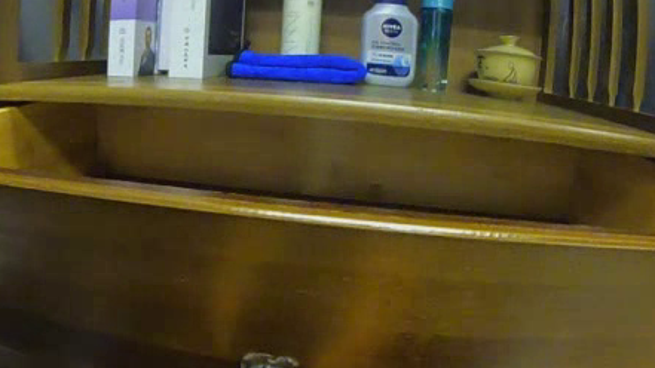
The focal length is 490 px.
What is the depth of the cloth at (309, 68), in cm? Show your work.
Actual span ≈ 13.8 cm
Opposite edges: (231, 65), (369, 71)
Span in pixels = √((369 - 231)² + (71 - 65)²) = 138 px
Distance from the camera = focal length × actual span / span in pixels = 490 × 13.8 / 138 = 49.0 cm
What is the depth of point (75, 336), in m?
0.159
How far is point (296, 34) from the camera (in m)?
0.511
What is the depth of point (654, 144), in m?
0.253
